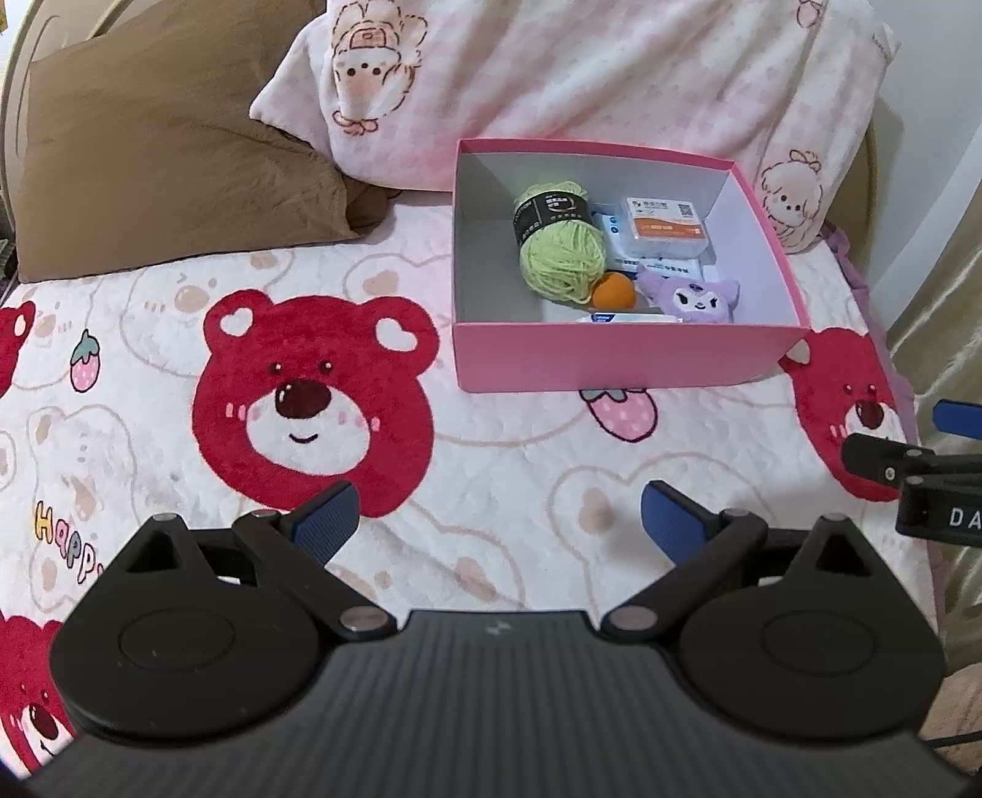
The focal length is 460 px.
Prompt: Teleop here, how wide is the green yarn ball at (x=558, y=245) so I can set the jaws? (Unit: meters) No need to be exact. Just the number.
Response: 0.07

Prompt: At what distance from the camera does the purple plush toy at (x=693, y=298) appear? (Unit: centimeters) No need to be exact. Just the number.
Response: 39

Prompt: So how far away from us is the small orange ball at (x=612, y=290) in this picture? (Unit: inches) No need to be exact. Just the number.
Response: 15

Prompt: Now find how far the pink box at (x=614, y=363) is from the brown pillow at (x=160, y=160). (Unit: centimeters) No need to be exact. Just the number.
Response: 50

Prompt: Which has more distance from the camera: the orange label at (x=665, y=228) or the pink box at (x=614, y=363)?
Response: orange label

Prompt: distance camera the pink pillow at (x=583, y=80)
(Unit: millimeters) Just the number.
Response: 352

